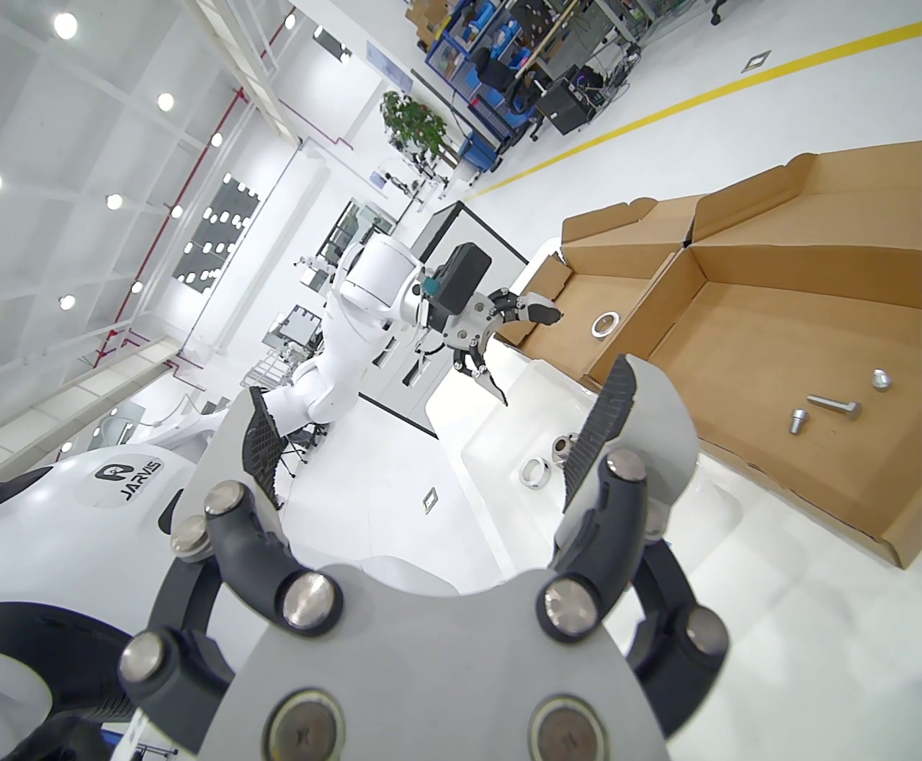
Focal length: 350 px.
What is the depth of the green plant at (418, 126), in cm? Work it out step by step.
Real span ~ 99.7 cm
Edges: (381, 105), (442, 141)
Span in pixels = sqrt((442 - 381)**2 + (141 - 105)**2) = 71 px
Depth = focal length * real span / span in pixels = 350 * 99.7 / 71 = 491.5 cm
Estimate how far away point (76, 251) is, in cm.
371.2
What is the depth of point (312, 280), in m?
5.70
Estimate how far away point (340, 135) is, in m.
5.17
